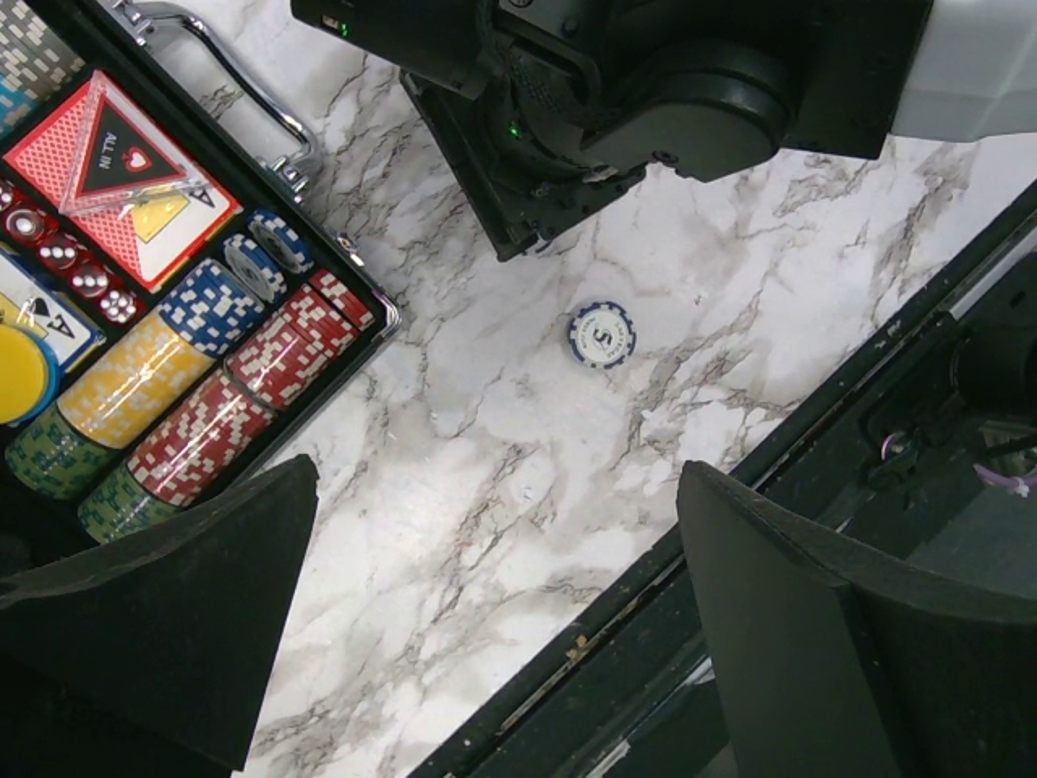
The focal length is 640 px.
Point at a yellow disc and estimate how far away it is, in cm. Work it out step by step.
Pixel: (23, 363)
Endpoints: (25, 333), (25, 414)
Apparent size = 414 - 333 = 81 px
Real size ≈ 4.0 cm
Distance = focal length * real size / apparent size = 640 * 4.0 / 81 = 31.6 cm
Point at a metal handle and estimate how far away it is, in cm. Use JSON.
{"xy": [289, 169], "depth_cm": 34.0}
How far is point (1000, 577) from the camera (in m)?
0.494
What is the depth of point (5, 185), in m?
0.312
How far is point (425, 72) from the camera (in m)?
0.197
